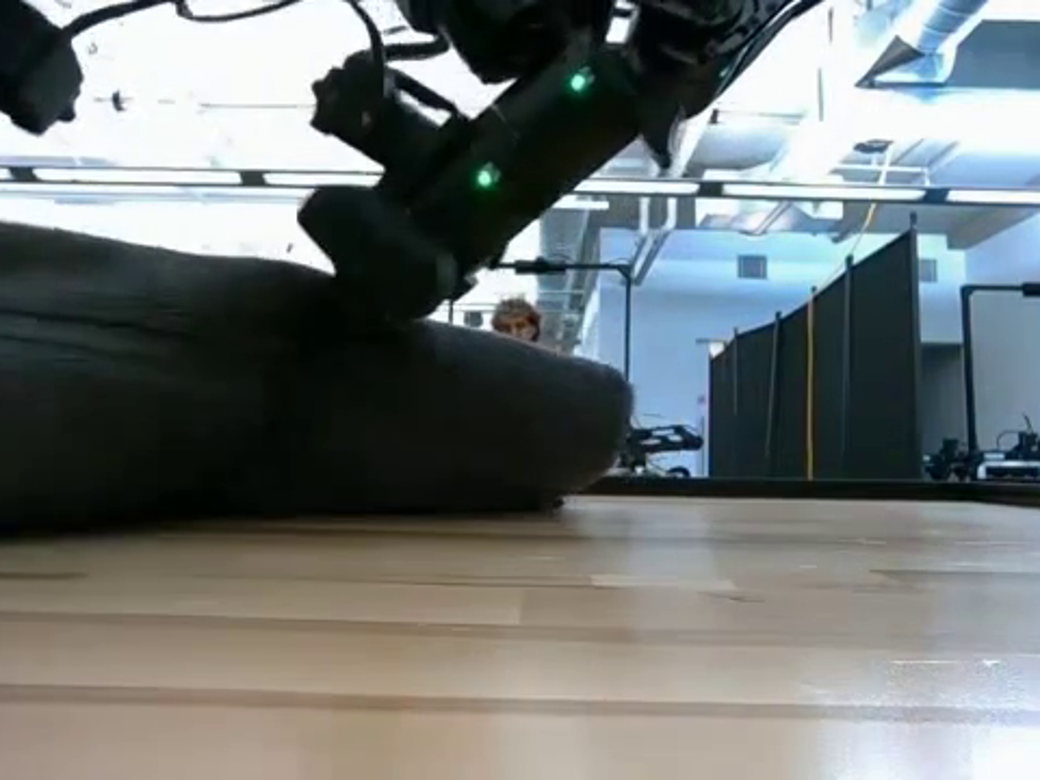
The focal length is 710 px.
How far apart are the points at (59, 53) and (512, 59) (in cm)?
18.5
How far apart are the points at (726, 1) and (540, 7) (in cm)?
8.2
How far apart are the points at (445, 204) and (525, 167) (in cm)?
4.0
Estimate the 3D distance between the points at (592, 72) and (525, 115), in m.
0.034
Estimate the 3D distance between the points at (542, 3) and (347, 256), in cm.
15.4
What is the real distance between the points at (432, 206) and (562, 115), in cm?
7.1
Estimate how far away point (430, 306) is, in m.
0.275
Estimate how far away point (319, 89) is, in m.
0.300
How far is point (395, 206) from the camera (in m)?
0.288
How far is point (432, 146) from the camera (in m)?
0.318
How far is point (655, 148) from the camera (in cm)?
32.3
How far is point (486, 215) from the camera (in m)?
0.327
